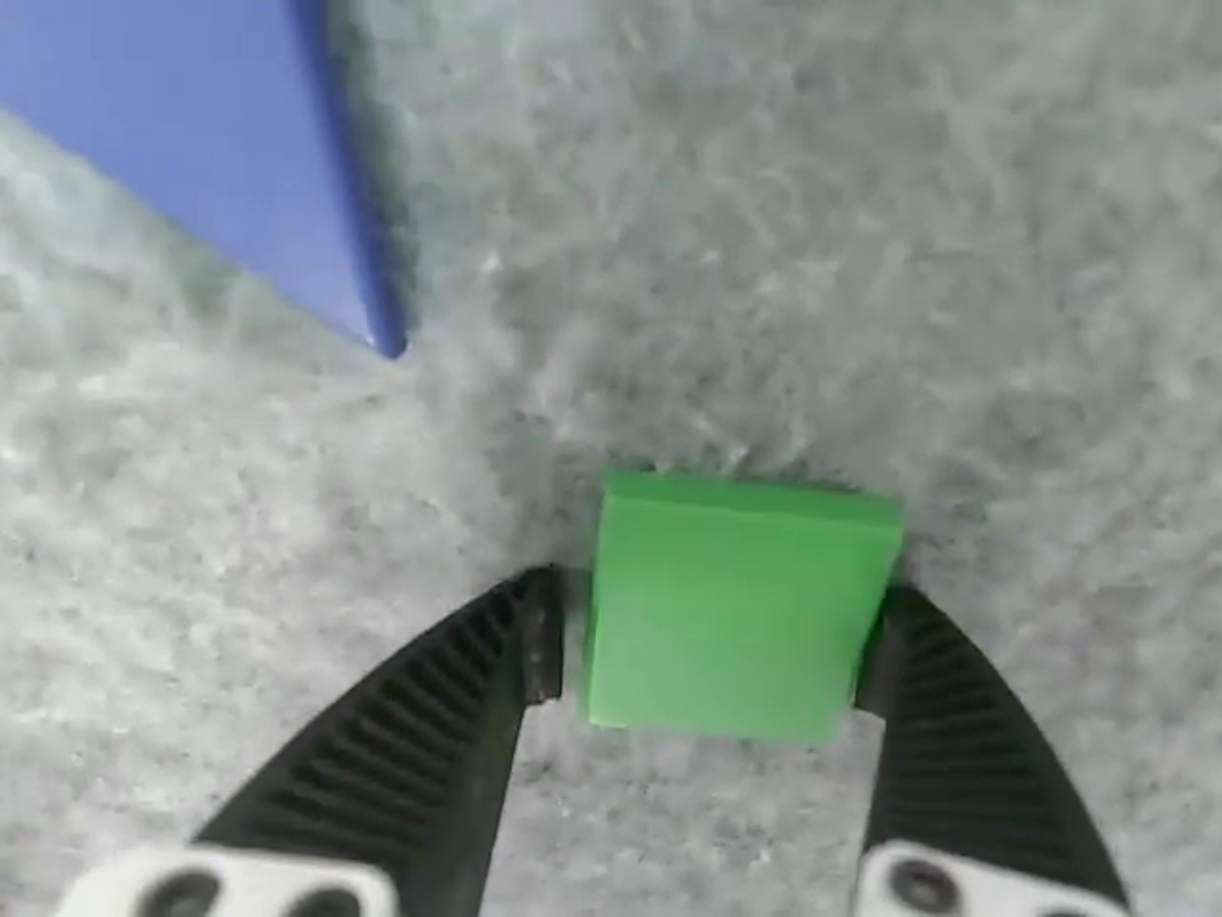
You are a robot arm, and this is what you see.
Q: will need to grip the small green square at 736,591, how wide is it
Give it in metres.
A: 0.034
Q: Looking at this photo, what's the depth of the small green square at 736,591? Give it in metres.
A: 0.106
